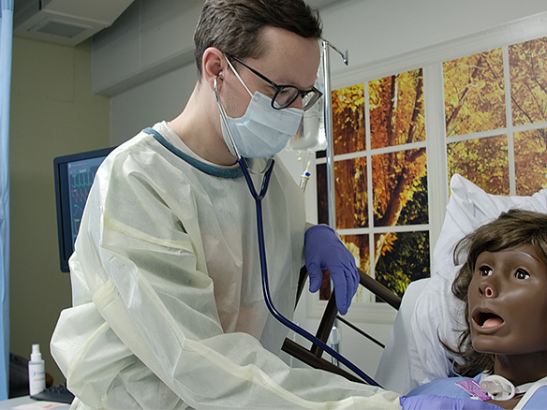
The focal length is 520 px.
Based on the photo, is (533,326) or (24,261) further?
(24,261)

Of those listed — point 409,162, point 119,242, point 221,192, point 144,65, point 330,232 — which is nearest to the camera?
point 119,242

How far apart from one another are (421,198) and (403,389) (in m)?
0.94

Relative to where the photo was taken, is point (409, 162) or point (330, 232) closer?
point (330, 232)

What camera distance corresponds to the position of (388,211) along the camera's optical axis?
90.6 inches

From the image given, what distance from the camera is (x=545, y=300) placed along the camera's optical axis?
997 mm

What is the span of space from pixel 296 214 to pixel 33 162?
9.44 ft

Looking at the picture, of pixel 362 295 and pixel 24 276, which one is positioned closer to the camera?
pixel 362 295

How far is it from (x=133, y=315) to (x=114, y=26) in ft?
11.0

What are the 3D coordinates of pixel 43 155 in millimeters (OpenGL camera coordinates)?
(-1611, 345, -3724)

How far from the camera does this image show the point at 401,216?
2250mm

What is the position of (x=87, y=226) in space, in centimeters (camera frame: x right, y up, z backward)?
(-36, -4, -103)

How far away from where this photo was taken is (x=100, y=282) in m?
0.96

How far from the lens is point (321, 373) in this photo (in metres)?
0.92

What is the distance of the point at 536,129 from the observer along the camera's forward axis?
1.82 metres

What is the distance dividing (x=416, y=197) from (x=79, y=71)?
2.86 metres

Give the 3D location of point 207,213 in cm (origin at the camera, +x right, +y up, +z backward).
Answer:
(-14, -2, -107)

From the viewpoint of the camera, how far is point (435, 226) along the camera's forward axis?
6.96 feet

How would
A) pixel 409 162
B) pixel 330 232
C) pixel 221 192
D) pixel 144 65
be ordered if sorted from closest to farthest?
pixel 221 192 → pixel 330 232 → pixel 409 162 → pixel 144 65

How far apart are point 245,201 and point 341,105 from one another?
4.84 ft

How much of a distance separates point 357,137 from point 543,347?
1.57 metres

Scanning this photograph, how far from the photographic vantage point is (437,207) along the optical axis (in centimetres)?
211

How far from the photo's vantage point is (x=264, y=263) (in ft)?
3.60
